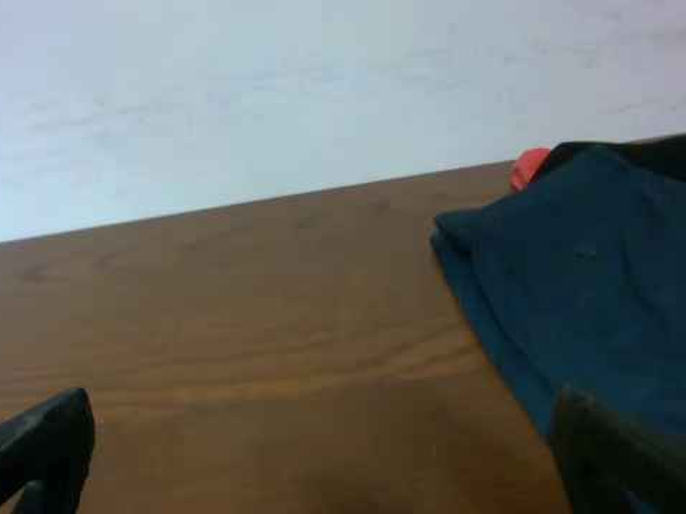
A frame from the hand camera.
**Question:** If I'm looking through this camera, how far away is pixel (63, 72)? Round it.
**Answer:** 50 centimetres

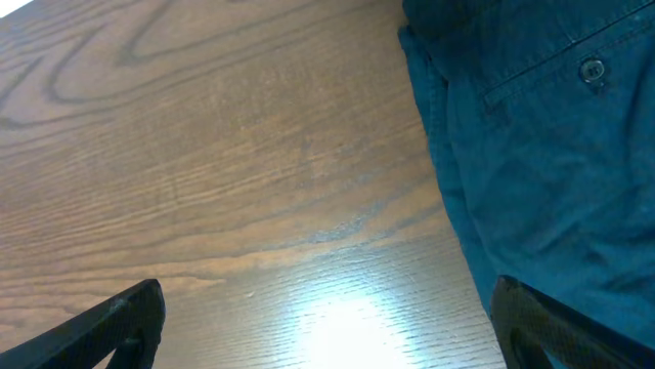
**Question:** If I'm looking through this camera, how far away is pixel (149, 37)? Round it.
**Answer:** 33 centimetres

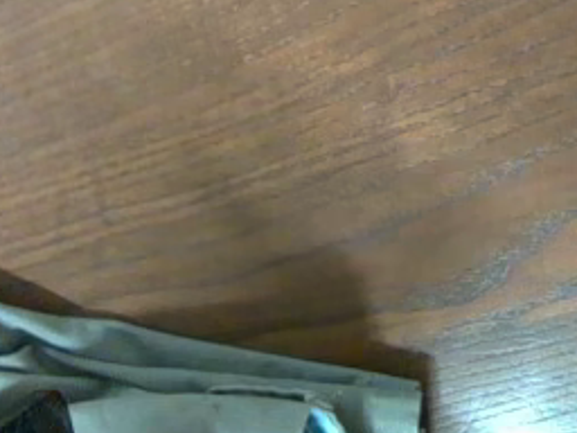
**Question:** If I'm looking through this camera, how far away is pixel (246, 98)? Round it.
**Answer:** 32 centimetres

